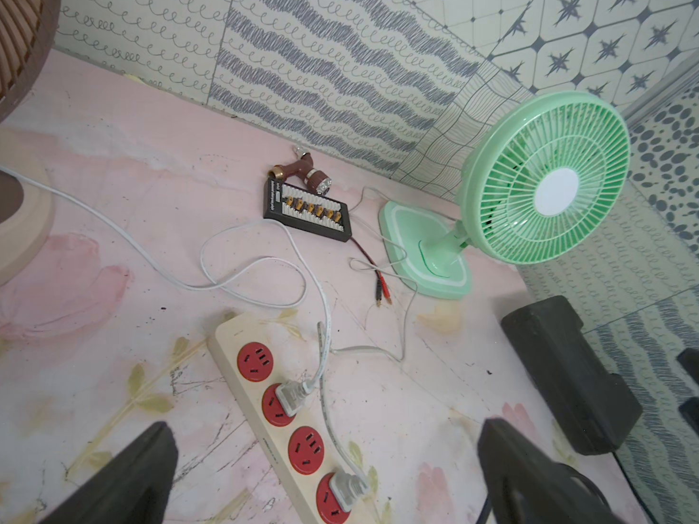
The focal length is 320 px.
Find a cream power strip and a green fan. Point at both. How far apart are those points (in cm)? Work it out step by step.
Cream power strip: at (294, 439), depth ≈ 29.8 cm
Green fan: at (546, 167), depth ≈ 39.7 cm
Offset in the image plane ≈ 39.9 cm
Depth offset = 39.7 − 29.8 = 9.9 cm
Straight-line distance = √(offset in the image plane² + depth offset²) = √(39.9² + 9.9²) = 41.1 cm
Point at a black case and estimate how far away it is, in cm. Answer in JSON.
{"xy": [597, 410], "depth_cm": 51.3}
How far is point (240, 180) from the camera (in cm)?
48.5
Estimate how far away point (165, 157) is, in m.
0.44
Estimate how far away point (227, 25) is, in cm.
47.6
